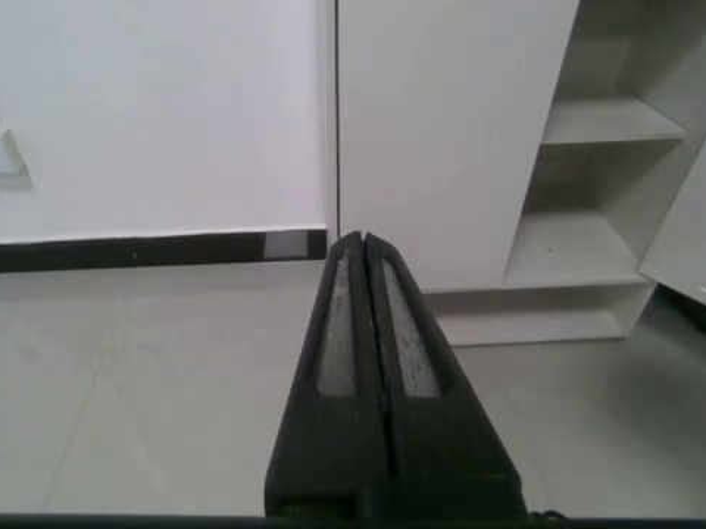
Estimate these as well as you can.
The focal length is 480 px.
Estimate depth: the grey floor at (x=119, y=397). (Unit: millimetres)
Its depth is about 668 mm.
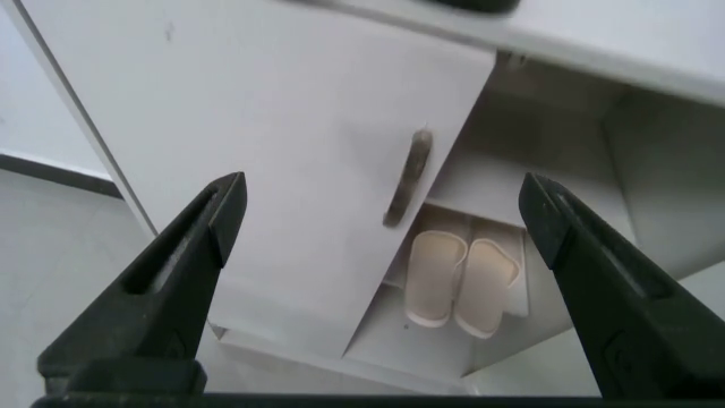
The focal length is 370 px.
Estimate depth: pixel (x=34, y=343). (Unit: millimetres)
Its depth is about 714 mm.
